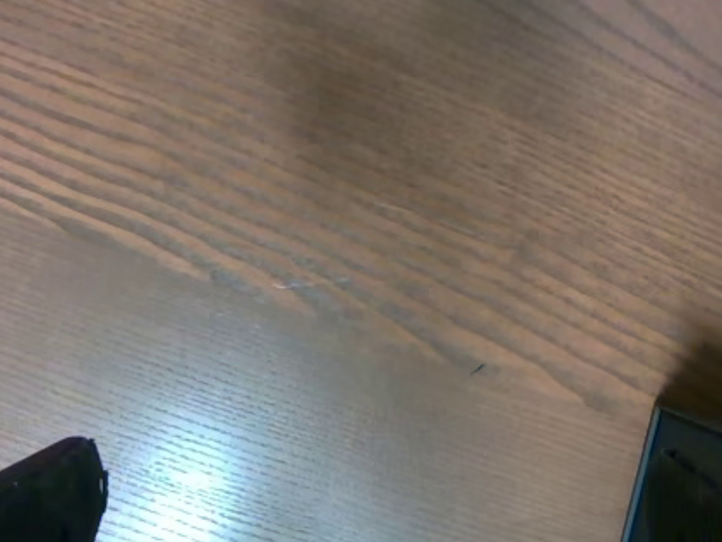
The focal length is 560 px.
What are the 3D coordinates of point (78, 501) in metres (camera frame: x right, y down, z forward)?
(-0.045, 0.037, 0.089)

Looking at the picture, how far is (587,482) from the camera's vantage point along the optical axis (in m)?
0.32

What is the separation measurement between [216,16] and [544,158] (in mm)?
195

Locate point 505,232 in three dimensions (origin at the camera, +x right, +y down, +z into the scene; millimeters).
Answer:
(81, -22, 312)

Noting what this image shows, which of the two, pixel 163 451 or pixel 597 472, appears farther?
pixel 597 472

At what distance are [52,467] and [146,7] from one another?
0.28 meters

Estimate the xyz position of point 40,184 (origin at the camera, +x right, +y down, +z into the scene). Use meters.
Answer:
(-0.164, -0.044, 0.289)

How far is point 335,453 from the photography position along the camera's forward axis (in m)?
0.30

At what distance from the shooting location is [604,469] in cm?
31.7

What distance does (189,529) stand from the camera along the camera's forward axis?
0.967 ft

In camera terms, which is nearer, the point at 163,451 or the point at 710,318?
the point at 163,451

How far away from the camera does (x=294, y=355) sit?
11.83 inches

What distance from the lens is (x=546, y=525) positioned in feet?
1.03

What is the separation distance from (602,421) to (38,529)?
0.30 m

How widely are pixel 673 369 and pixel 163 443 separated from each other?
291 mm

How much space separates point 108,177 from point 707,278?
1.123 feet

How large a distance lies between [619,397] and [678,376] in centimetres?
3.9

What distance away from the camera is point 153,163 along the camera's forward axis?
0.966 ft

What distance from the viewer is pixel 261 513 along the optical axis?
0.979 ft

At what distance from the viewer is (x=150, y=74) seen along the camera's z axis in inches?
11.59

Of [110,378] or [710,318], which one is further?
[710,318]
